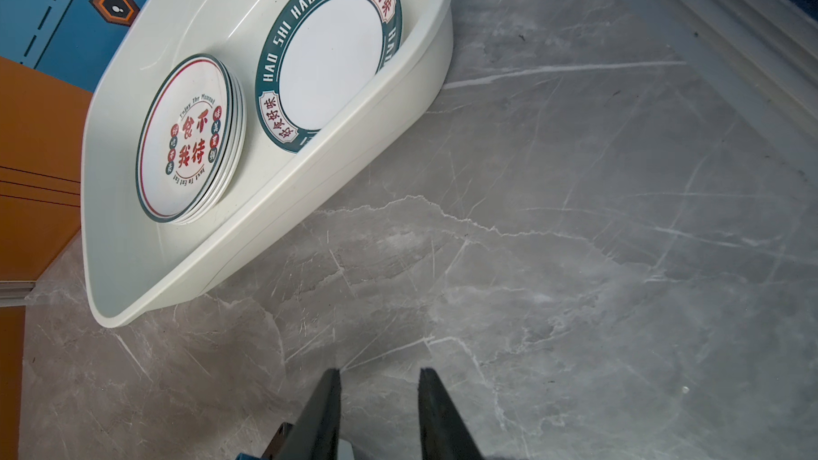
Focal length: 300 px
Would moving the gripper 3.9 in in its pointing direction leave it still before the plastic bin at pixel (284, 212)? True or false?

True.

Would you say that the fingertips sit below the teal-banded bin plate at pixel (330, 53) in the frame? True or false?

True.

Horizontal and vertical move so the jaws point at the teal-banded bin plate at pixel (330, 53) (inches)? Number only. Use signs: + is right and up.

[-1.7, +3.3]

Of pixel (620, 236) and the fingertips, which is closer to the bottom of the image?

The fingertips.

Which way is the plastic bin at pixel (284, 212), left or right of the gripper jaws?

left

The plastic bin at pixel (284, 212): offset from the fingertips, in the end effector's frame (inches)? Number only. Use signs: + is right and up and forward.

[-3.0, -1.0, +6.4]

